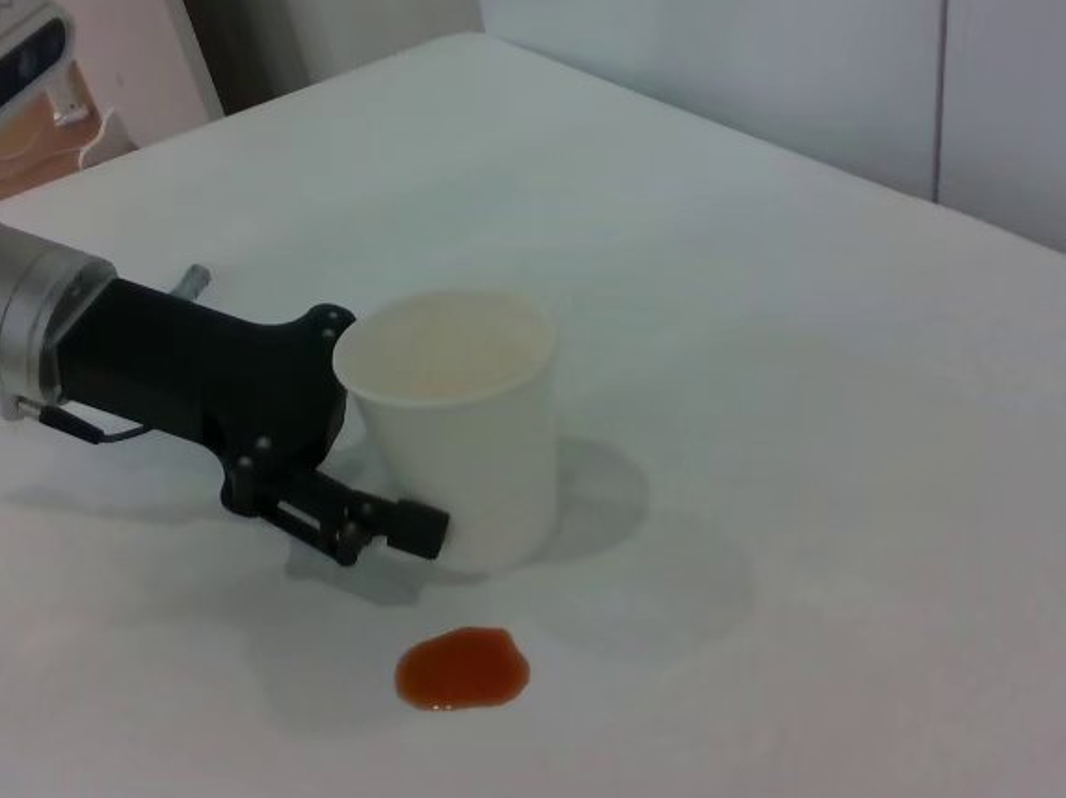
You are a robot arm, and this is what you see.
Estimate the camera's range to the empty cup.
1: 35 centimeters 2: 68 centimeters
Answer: 1
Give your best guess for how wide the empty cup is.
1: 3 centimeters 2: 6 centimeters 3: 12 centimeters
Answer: 2
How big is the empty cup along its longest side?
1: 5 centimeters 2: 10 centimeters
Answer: 2
